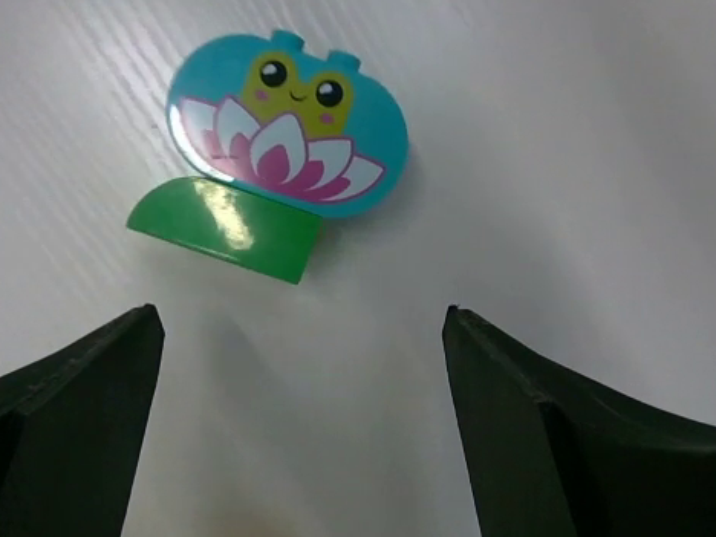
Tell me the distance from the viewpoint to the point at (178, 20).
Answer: 6.9 inches
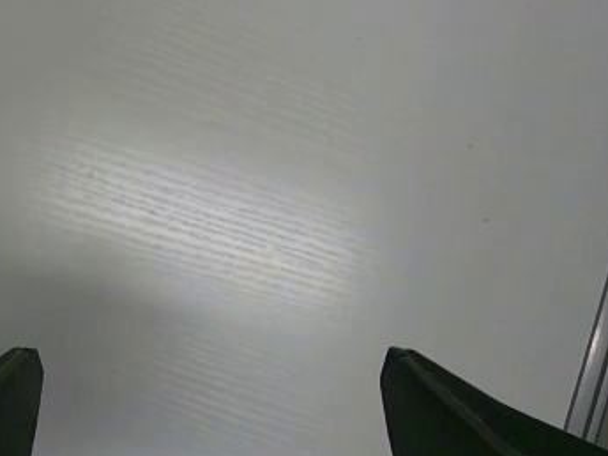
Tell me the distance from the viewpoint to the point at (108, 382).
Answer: 13.1 inches
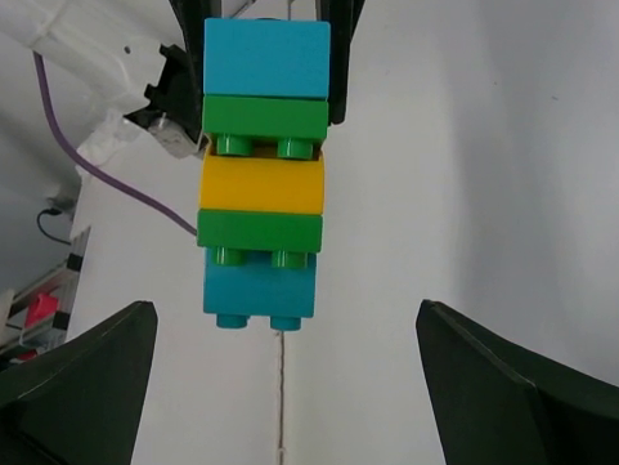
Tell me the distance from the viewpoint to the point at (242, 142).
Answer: 5.0 inches
